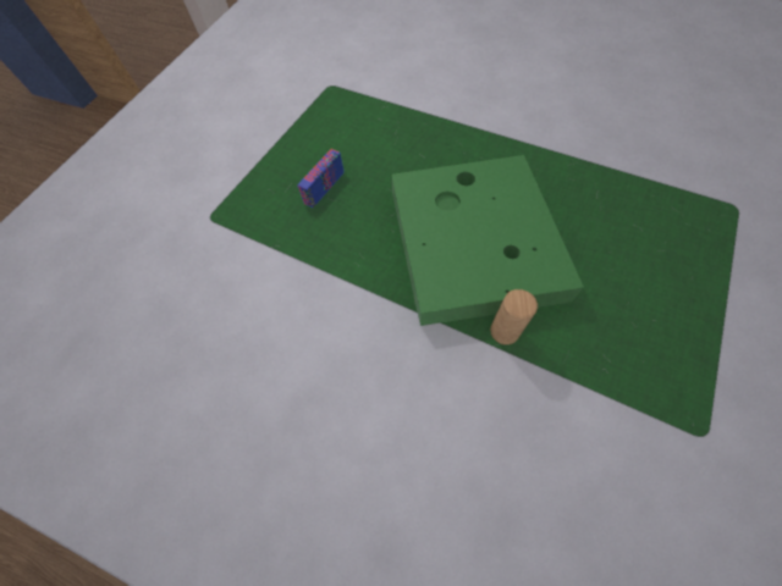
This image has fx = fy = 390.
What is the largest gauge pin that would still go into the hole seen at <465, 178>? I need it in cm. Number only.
2.3
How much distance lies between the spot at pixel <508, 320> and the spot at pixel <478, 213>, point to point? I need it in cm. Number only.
14.2
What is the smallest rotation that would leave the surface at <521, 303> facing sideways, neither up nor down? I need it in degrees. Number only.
90
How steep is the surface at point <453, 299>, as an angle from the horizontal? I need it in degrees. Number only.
0
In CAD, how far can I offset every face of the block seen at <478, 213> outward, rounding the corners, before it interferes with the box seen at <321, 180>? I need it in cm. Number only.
7.4
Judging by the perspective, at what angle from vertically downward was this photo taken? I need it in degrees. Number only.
28
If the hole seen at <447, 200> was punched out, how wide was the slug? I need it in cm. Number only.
2.9
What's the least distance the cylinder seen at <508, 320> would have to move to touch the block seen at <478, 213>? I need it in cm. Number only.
0.7
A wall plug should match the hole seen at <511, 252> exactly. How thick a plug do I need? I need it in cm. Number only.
1.8
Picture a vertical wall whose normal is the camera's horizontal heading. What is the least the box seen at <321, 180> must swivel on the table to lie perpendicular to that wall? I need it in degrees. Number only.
36
